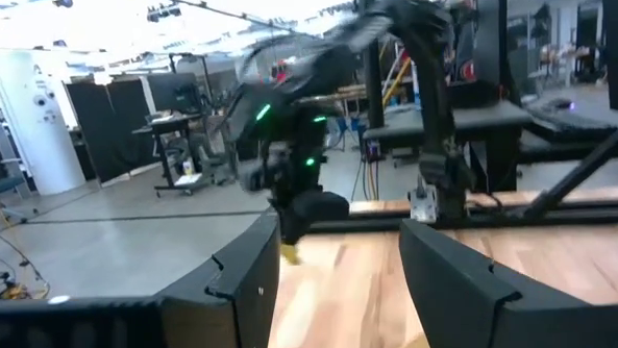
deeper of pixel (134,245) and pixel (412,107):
Pixel (134,245).
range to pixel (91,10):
4.90 metres.
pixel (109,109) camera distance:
4.90 metres.
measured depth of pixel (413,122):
1.05 metres.
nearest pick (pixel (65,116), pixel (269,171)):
Pixel (269,171).
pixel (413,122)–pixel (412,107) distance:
0.25 metres.
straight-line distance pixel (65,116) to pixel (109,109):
1.02 metres.
